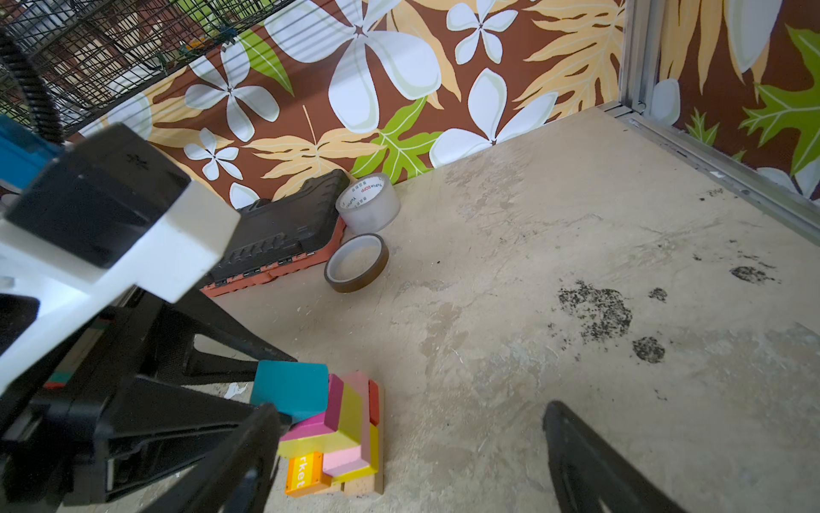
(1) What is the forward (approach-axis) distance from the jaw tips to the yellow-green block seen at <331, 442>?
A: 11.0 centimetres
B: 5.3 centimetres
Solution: B
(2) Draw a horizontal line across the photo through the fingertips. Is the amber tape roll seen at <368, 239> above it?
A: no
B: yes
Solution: B
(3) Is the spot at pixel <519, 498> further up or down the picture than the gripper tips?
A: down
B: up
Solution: A
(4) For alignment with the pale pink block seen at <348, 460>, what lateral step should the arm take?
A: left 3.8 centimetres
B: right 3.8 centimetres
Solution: A
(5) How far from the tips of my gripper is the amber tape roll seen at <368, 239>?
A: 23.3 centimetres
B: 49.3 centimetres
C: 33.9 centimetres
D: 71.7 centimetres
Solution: C
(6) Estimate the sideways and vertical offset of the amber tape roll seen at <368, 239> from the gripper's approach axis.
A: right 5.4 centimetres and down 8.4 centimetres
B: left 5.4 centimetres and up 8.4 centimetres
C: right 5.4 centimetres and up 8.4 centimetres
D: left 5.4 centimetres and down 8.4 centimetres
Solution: D
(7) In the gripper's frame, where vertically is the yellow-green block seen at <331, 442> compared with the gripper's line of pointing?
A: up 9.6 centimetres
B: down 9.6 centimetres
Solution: B
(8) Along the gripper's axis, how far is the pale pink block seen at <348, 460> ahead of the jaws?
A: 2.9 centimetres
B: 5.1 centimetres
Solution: B
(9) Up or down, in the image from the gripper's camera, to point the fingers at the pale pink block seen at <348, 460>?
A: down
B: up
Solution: A
